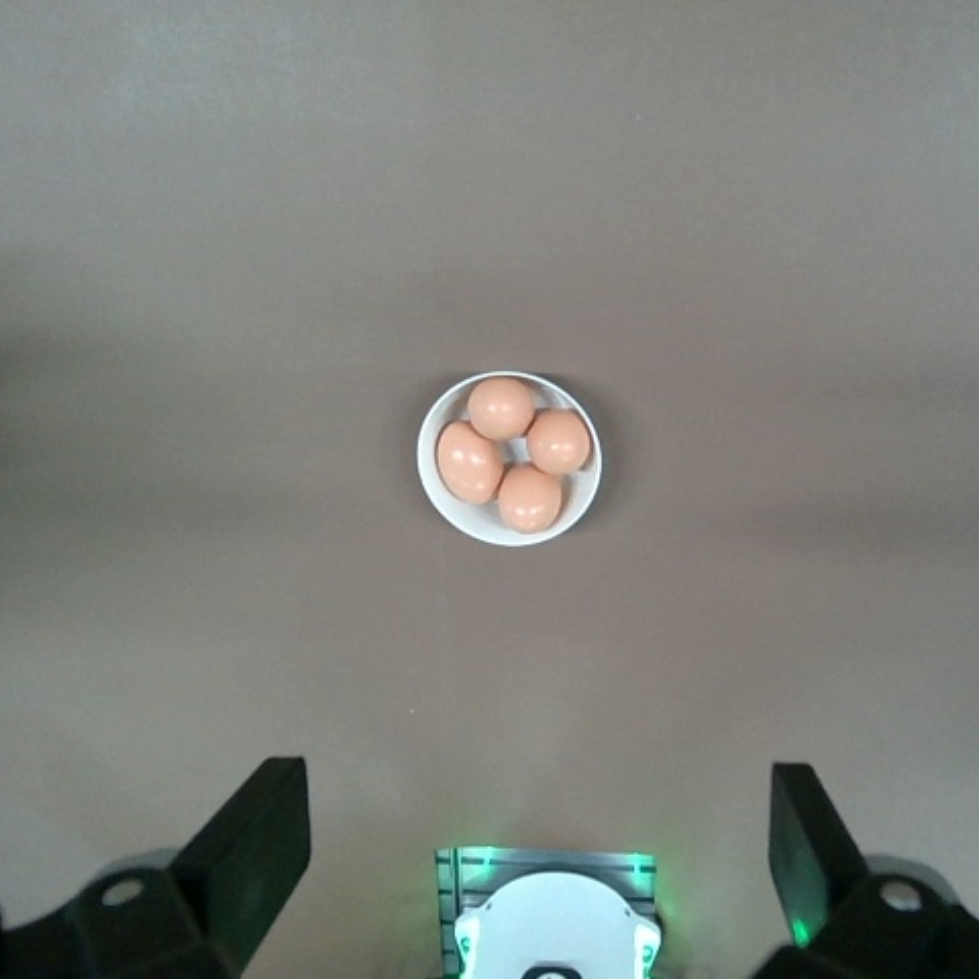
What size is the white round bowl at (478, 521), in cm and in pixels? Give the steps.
Actual span ≈ 12.0 cm
Edges: (445, 393), (574, 522)
Span in pixels = √((574 - 445)² + (522 - 393)²) = 182 px
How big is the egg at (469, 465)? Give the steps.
Actual span ≈ 4.8 cm
Edges: (437, 443), (497, 484)
Span in pixels = √((497 - 437)² + (484 - 443)²) = 73 px
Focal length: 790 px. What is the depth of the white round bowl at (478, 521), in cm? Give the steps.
Depth = focal length · actual span / span in pixels = 790 · 12.0 / 182 = 52.1 cm
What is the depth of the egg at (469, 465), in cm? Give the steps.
Depth = focal length · actual span / span in pixels = 790 · 4.8 / 73 = 51.9 cm
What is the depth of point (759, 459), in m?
0.554
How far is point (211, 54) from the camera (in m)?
0.466
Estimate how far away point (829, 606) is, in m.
0.596
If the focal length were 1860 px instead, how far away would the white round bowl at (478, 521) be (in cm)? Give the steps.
Depth = focal length · actual span / span in pixels = 1860 · 12.0 / 182 = 122.6 cm
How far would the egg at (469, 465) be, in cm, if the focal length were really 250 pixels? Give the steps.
Depth = focal length · actual span / span in pixels = 250 · 4.8 / 73 = 16.4 cm
